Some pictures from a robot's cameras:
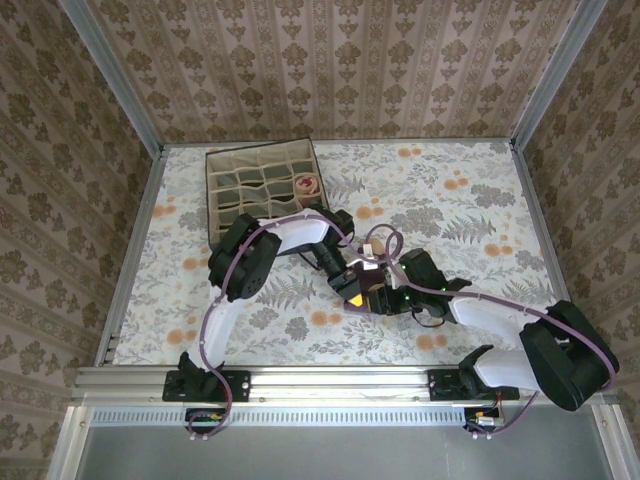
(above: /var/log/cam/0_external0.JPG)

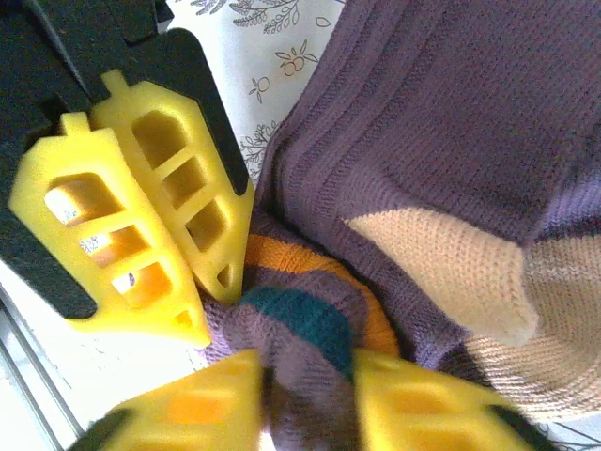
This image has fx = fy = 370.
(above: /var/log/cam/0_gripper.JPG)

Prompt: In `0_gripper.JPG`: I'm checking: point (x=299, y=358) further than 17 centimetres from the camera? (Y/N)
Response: N

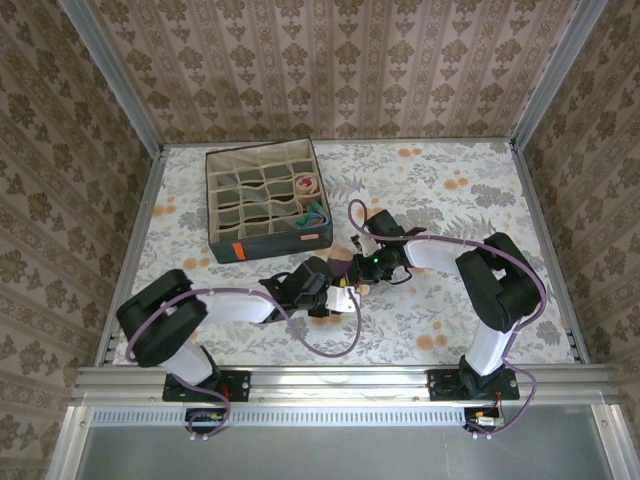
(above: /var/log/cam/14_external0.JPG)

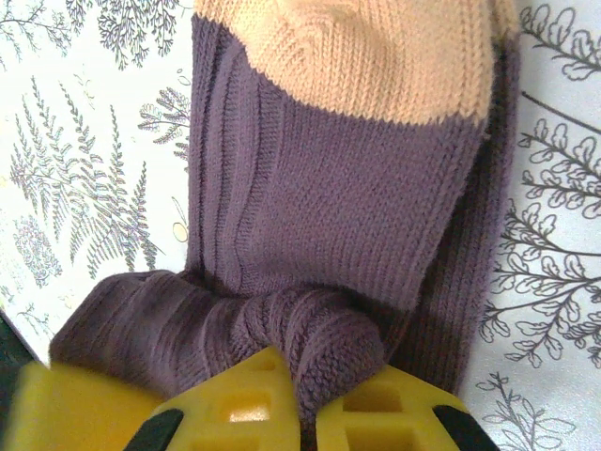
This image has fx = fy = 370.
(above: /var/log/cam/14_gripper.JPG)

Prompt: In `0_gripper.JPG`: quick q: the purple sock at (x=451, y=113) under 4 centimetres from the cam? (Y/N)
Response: N

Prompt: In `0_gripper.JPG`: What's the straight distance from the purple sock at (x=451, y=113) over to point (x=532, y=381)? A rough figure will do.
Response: About 7 centimetres apart.

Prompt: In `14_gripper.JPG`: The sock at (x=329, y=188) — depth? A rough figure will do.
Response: Somewhere near 8 centimetres.

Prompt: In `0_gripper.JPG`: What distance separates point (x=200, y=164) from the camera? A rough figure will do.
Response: Looks like 8 centimetres.

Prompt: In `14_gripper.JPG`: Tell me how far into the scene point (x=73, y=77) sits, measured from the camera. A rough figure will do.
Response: Looks like 16 centimetres.

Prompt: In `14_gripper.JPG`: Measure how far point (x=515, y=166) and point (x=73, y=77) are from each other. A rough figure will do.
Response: 17 centimetres

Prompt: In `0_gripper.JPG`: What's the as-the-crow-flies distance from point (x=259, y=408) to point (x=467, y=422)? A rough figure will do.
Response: Around 4 centimetres, point to point.

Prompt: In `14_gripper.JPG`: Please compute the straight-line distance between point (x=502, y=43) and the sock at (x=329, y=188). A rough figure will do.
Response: 4 centimetres or so.

